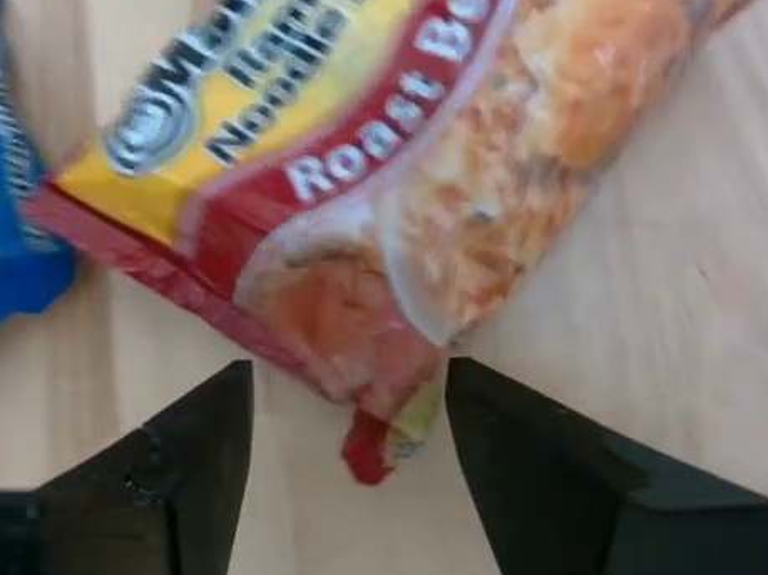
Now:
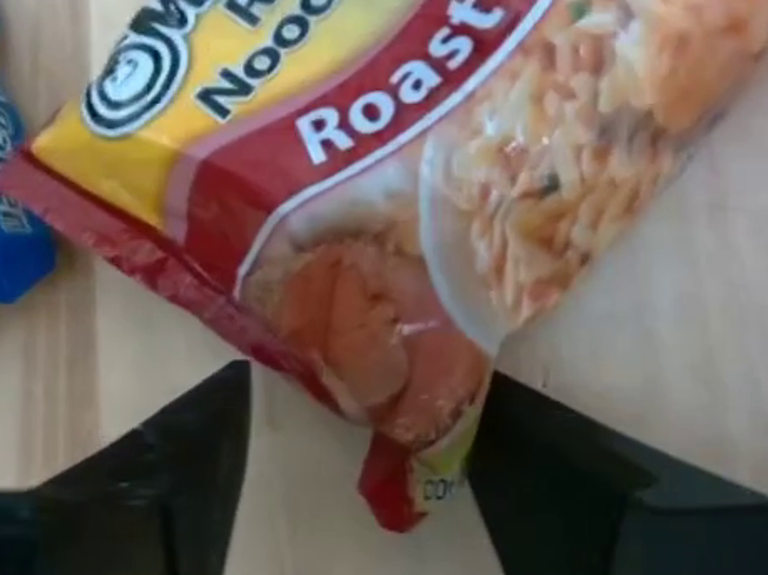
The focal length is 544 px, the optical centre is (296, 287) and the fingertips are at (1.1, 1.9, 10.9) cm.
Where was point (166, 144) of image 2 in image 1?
[179, 183]
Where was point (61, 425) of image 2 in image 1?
[85, 415]
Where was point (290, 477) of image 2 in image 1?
[286, 449]
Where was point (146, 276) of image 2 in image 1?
[161, 287]
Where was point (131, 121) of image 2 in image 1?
[149, 163]
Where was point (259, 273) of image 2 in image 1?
[256, 284]
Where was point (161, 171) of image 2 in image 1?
[175, 204]
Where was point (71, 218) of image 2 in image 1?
[97, 240]
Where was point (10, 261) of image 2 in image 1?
[37, 277]
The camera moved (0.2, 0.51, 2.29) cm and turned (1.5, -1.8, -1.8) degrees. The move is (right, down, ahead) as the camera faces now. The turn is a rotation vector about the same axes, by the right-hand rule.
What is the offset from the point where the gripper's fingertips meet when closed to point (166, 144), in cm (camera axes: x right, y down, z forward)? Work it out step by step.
In image 1: (179, 183)
Lens distortion: small
Without the rotation = (179, 183) rotated by (-1.5, 1.8, 1.8) degrees = (200, 195)
Parallax in y = 195 - 144 = 51 px
Pixels from centre = 195 - 287 = -92 px
Depth = (focal length × move down - pixels from centre × move ahead) / parallax = (544 × 0.51 - (-92) × 2.29) / 51 = (277.44 - (-210.68)) / 51 = 488.12 / 51 = 9.6 cm
Right of the camera = (x - centre x) × depth / focal length = (166 - 296) × 9.6 / 544 = -2.3 cm
Down from the camera = (y - centre y) × depth / focal length = (144 - 287) × 9.6 / 544 = -2.5 cm
From the fingertips = (right, down, depth) - fingertips = (-2.3, -2.5, 9.6) - (1.1, 1.9, 10.9) = (-3.4, -4.4, -1.3) cm
If I closed now, would that point be between the fingertips? no
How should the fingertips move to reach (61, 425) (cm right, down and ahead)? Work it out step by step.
In image 1: (85, 415)
Lens distortion: small
Without the rotation = (85, 415) rotated by (-1.5, 1.8, 1.8) degrees = (99, 422)
Parallax in x = 99 - 61 = 38 px
Pixels from centre = 99 - 296 = -197 px
Depth = (focal length × move right - pixels from centre × move ahead) / parallax = (544 × 0.2 - (-197) × 2.29) / 38 = (108.8 - (-451.13)) / 38 = 559.93 / 38 = 14.7 cm
Right of the camera = (x - centre x) × depth / focal length = (61 - 296) × 14.7 / 544 = -6.4 cm
Down from the camera = (y - centre y) × depth / focal length = (425 - 287) × 14.7 / 544 = 3.7 cm
From the fingertips = (right, down, depth) - fingertips = (-6.4, 3.7, 14.7) - (1.1, 1.9, 10.9) = (-7.5, 1.8, 3.8) cm
If I closed now, would that point be between the fingertips? no
